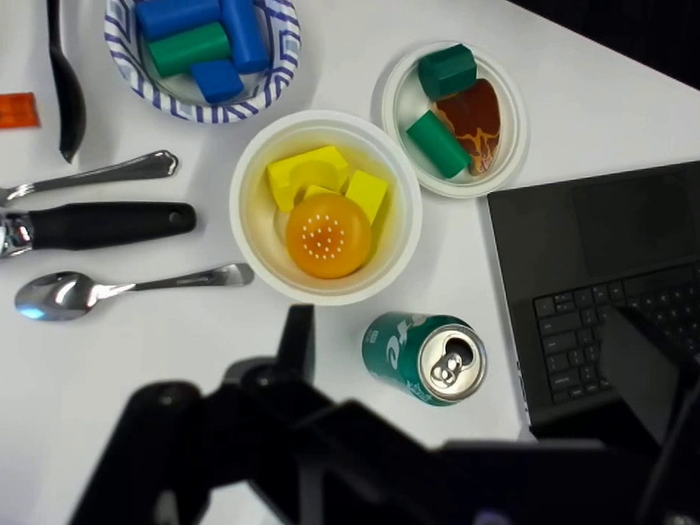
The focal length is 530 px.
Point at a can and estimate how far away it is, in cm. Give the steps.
Position in the image: (423, 351)
Endpoints: (406, 391), (444, 315)
Size in the image = sqrt((444 - 406)**2 + (391 - 315)**2) = 85 px
Actual size ~ 6.3 cm
Depth = focal length * actual size / size in the image = 530 * 6.3 / 85 = 39.3 cm
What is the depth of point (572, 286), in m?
0.539
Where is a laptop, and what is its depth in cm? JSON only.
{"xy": [643, 239], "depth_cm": 56.6}
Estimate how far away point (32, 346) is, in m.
0.413
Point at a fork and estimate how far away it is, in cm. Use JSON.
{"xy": [157, 165], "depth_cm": 44.2}
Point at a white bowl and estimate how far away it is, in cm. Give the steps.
Position in the image: (310, 130)
Endpoints: (325, 111), (325, 305)
Size in the image = 305 - 111 = 194 px
Actual size ~ 14.9 cm
Depth = focal length * actual size / size in the image = 530 * 14.9 / 194 = 40.7 cm
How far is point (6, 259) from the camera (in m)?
0.411
